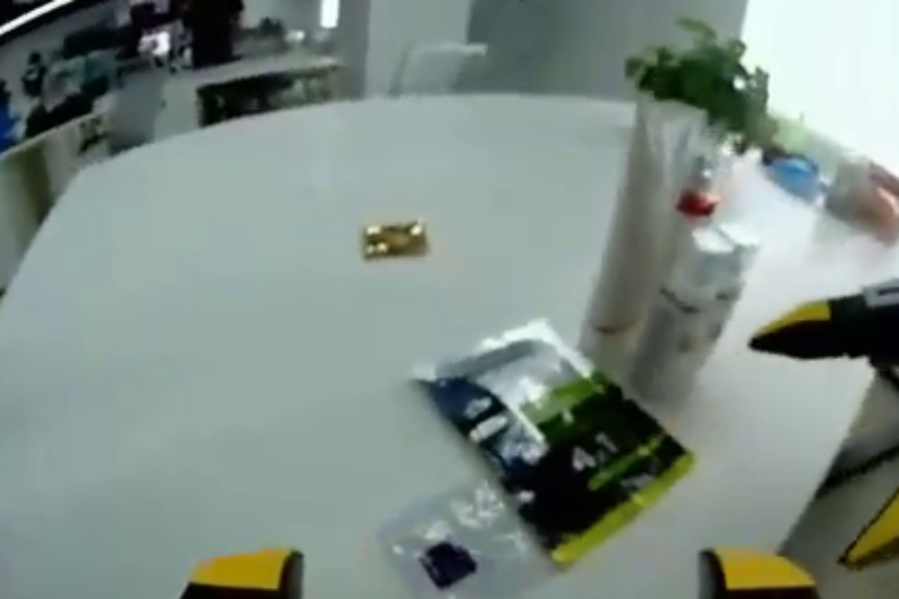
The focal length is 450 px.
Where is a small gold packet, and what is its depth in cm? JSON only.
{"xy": [385, 239], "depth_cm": 43.0}
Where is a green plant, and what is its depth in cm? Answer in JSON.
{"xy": [703, 74], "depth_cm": 77.4}
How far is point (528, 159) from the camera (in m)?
0.688
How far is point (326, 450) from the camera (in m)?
0.246
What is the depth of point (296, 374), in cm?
28.6
